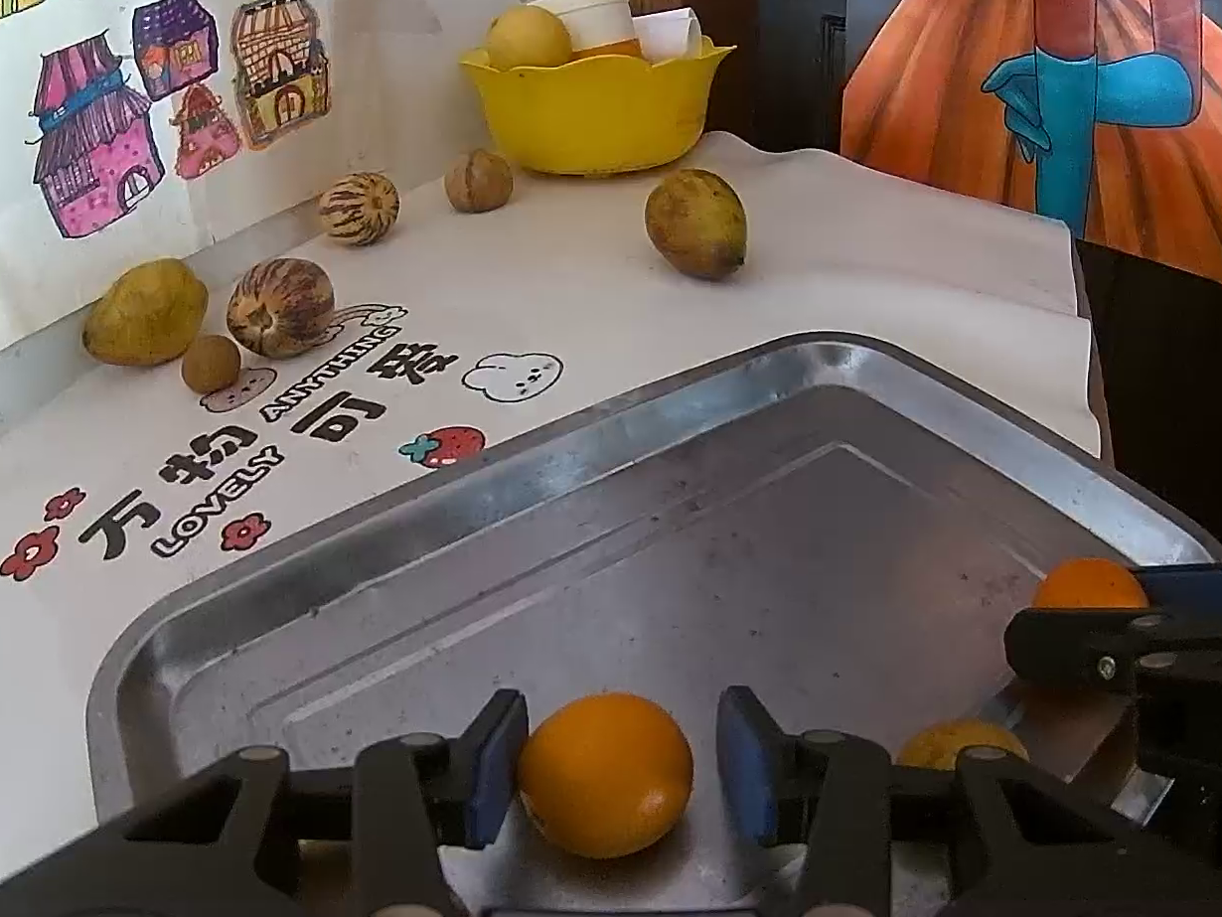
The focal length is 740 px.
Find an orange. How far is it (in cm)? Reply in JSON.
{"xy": [606, 769], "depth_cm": 12.8}
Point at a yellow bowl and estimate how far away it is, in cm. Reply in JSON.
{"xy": [606, 114], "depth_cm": 45.2}
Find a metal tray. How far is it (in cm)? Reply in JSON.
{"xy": [816, 522], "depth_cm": 22.3}
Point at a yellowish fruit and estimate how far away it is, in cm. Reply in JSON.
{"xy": [148, 316], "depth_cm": 30.7}
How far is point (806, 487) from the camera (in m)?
0.236
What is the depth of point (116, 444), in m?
0.279
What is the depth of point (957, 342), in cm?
31.0
